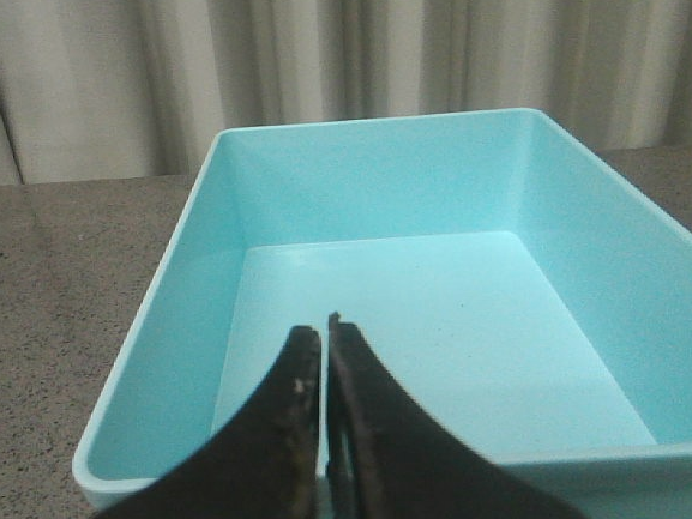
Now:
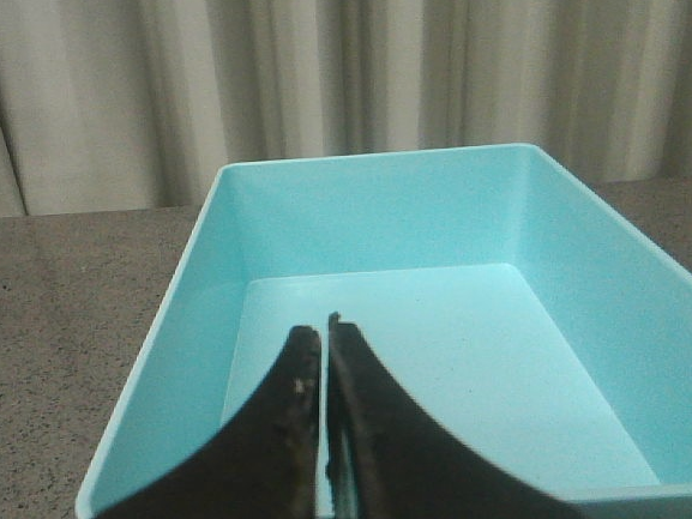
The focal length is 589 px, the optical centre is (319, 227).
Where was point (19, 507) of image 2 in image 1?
[19, 470]
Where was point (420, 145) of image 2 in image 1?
[420, 111]
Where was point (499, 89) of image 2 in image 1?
[502, 54]
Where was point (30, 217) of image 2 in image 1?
[26, 185]
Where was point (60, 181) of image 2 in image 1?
[56, 149]
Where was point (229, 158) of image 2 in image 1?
[227, 125]
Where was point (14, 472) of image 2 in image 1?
[14, 436]
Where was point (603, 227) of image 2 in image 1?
[607, 191]
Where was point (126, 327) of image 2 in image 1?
[124, 295]
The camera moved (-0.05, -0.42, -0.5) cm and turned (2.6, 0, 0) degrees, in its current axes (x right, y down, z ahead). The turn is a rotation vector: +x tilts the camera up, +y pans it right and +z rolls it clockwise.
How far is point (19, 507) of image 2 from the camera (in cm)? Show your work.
Same point in image 1: (19, 470)
Lens distortion: small
Corrected for the turn = (19, 470) rotated by (-2.6, 0, 0) degrees = (13, 502)
Shift in x = 13 - 19 = -6 px, too small to triangulate
Depth ≈ 29.9 cm
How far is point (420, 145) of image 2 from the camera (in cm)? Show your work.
Same point in image 1: (420, 111)
Lens distortion: small
Corrected for the turn = (420, 111) rotated by (-2.6, 0, 0) degrees = (419, 139)
Shift in y = 139 - 145 = -6 px, too small to triangulate
Depth ≈ 63.0 cm
